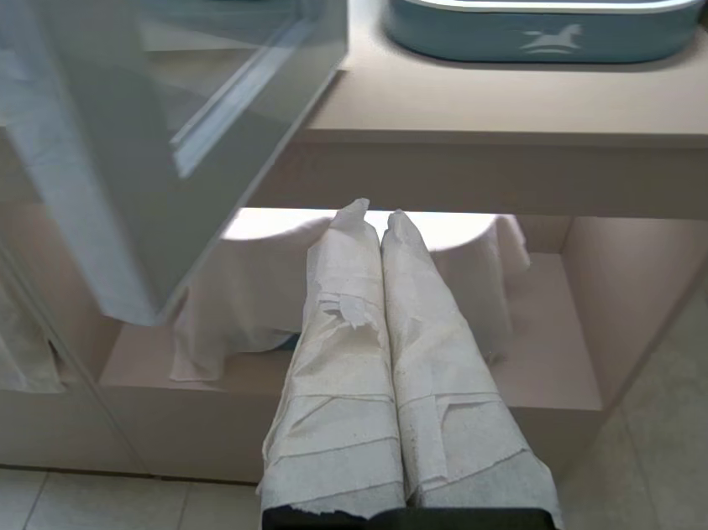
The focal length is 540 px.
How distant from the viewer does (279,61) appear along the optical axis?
423mm

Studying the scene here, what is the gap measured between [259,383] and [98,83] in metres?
0.718

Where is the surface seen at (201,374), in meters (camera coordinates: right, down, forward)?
(-0.256, 0.184, 0.904)

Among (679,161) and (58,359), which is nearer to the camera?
(679,161)

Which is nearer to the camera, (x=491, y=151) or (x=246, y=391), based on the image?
(x=491, y=151)

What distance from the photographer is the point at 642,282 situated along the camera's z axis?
76.1cm

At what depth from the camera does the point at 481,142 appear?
0.514 metres

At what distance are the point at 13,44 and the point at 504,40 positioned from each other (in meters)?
0.494

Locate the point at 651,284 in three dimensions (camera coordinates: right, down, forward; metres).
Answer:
(0.391, 0.027, 0.734)

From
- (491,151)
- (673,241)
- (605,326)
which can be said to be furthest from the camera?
(605,326)

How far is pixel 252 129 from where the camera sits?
1.295 ft

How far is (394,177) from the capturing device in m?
0.548

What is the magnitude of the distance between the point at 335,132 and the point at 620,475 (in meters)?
1.092

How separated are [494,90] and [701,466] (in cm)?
111.2

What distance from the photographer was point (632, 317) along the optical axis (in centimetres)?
78.4

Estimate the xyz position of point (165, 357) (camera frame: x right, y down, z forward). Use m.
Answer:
(-0.328, 0.161, 0.931)

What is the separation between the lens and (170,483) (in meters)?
1.173

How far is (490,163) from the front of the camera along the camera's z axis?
0.533 m

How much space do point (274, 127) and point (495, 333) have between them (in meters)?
0.573

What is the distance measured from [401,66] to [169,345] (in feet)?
2.059

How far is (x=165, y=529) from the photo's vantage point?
111.3 cm

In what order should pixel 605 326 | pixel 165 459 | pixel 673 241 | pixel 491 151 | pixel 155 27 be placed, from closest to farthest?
1. pixel 155 27
2. pixel 491 151
3. pixel 673 241
4. pixel 605 326
5. pixel 165 459

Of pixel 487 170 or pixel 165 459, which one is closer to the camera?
pixel 487 170
